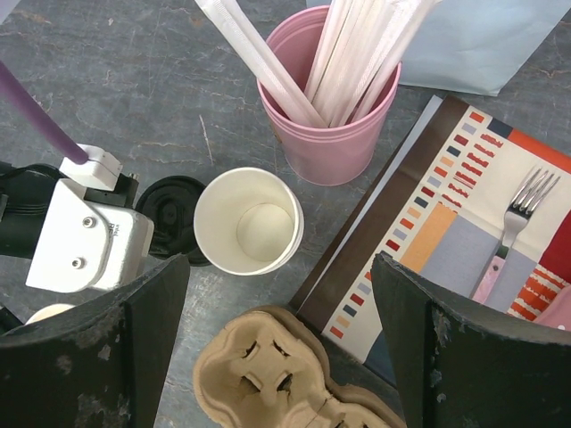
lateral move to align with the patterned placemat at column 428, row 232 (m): 0.159 to the right
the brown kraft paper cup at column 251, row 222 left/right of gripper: left
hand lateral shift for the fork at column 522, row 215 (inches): 10.0 to the right
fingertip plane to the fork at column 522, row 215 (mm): 153
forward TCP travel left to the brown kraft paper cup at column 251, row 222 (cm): 15.4
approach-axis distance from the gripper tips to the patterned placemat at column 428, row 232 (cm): 14.7
